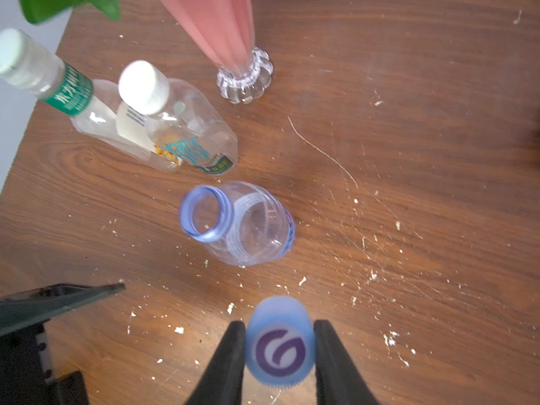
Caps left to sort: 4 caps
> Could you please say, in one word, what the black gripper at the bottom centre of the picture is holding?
Cap
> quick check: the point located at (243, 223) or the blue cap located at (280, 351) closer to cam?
The blue cap is closer to the camera.
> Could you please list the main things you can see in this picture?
Plastic bottles, bottle caps, a pink vase-like object, black grippers, a wooden surface
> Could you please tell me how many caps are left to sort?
There are 4 caps left to sort.
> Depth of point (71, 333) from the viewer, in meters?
Point (71, 333) sits about 0.35 m away.
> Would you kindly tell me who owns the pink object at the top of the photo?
I'm sorry, but I can't tell who owns it from the photo.
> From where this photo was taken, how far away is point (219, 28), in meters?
Approximately 0.25 m.
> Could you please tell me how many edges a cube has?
A cube has 12 edges.
